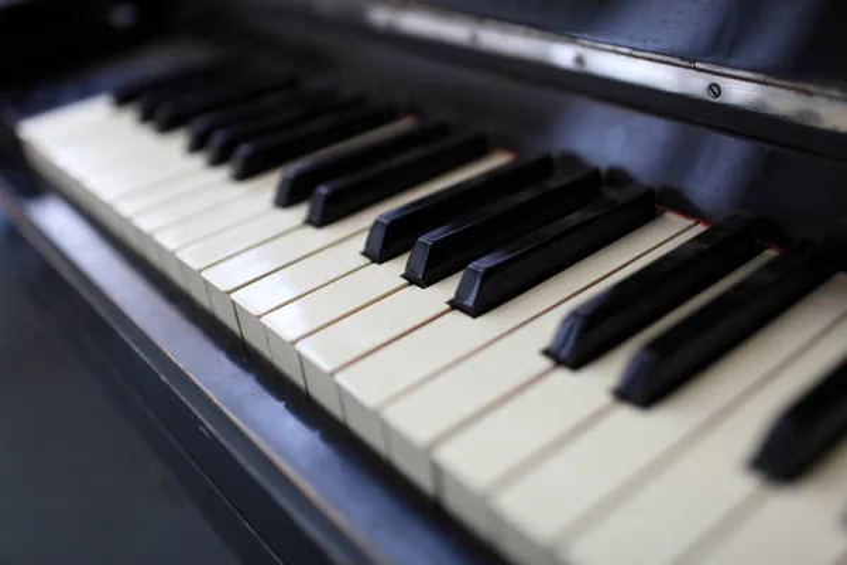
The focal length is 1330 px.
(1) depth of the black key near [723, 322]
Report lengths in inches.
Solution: 16.0 inches
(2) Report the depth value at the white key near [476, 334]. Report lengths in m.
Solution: 0.431 meters
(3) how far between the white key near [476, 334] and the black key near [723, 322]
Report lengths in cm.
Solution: 7.8 centimeters
